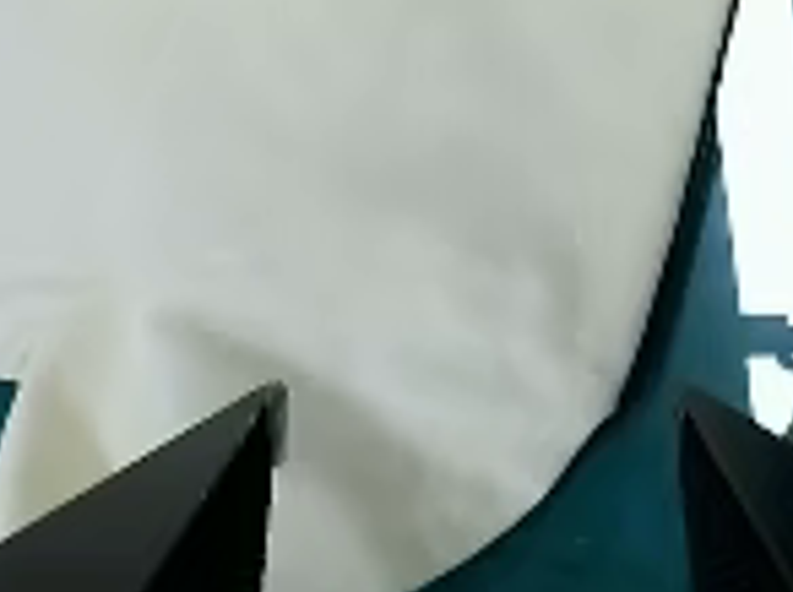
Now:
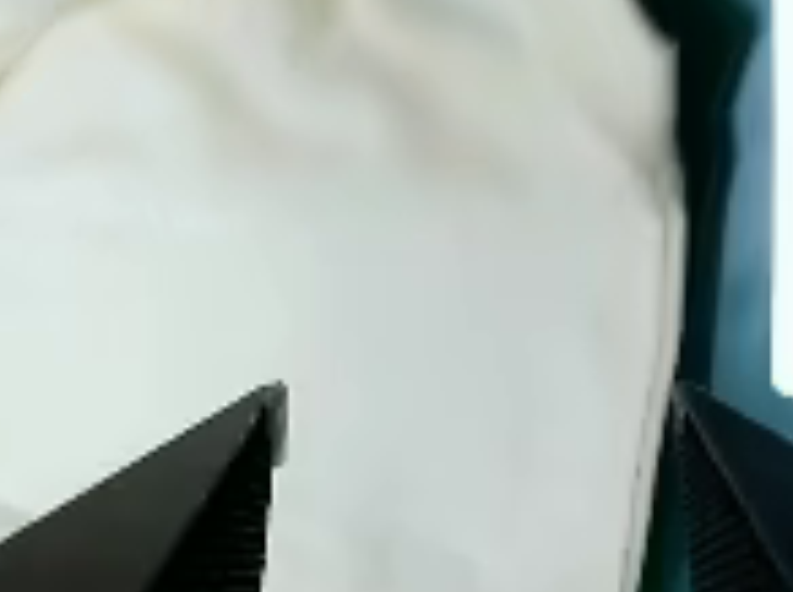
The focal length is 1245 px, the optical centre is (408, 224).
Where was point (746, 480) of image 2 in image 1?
on the gripper
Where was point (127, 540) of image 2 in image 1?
on the gripper
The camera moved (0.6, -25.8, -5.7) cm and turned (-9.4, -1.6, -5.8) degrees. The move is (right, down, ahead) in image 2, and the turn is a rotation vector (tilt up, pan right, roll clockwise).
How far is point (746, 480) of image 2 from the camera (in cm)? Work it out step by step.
Same point in image 1: it moves with the camera, so can't triangulate
Depth: about 14.6 cm
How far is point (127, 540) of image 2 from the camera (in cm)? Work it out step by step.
Same point in image 1: it moves with the camera, so can't triangulate
Depth: about 11.3 cm
